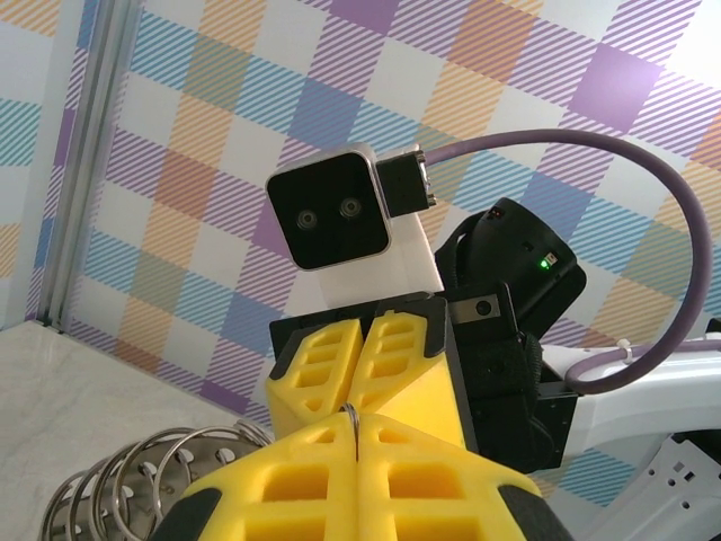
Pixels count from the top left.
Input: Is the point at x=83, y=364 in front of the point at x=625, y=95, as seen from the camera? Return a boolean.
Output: False
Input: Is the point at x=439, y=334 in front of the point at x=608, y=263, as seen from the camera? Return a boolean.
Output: True
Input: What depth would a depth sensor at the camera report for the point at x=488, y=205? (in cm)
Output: 63.9 cm
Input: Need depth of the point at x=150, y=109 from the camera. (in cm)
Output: 68.1 cm
